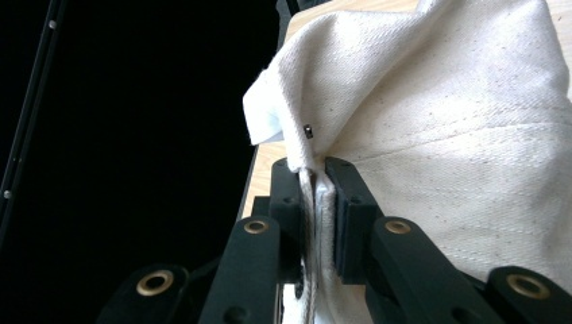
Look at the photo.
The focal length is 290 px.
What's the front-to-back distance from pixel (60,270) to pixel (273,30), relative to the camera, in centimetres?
49.5 cm
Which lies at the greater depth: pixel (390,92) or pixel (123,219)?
pixel (123,219)
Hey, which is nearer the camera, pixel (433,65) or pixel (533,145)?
pixel (533,145)
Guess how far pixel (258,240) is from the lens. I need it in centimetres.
6.7 cm
